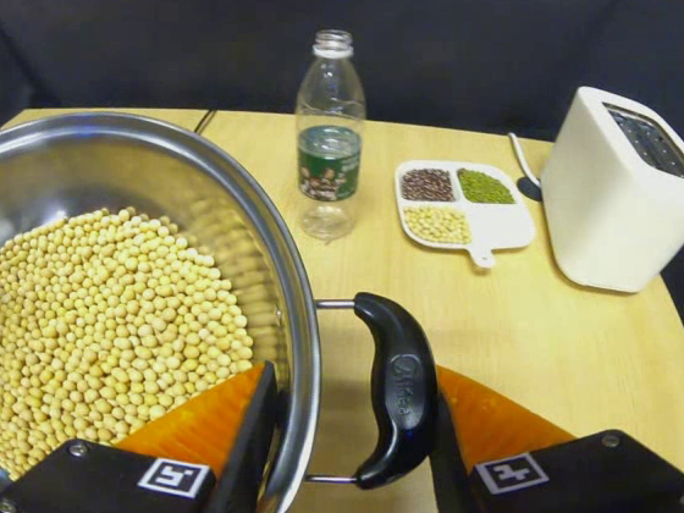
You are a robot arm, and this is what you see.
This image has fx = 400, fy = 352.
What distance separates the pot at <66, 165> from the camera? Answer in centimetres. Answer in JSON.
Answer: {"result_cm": 19.0}
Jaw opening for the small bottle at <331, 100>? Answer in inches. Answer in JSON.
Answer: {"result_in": 2.1}
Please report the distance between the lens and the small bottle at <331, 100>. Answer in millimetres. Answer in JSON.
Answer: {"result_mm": 302}
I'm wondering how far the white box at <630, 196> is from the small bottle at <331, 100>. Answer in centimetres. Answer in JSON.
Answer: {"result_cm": 26.6}
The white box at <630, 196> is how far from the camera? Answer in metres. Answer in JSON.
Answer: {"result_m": 0.266}
